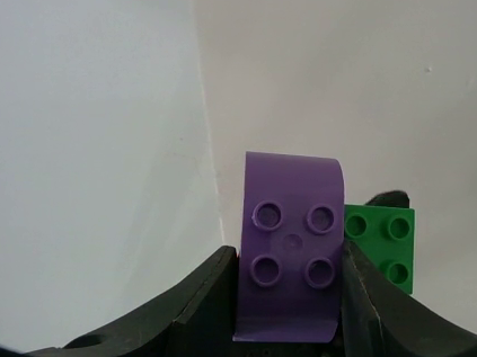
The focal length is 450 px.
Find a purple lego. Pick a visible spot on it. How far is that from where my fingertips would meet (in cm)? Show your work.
Where the fingertips would meet: pixel (289, 251), depth ~ 14.9 cm
Purple lego: pixel (292, 234), depth ~ 13.2 cm
Forward = object depth - fingertip depth = 13.2 - 14.9 = -1.7 cm
Right of the fingertips ~ 0.1 cm
Down from the fingertips ~ -0.7 cm
Distance = sqrt(forward**2 + right**2 + down**2) = sqrt((-1.7)**2 + 0.1**2 + (-0.7)**2) = 1.8 cm
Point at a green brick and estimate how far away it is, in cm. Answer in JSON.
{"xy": [382, 230], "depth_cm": 16.7}
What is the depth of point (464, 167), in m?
0.741
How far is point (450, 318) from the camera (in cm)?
82.9
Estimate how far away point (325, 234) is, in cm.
13.3
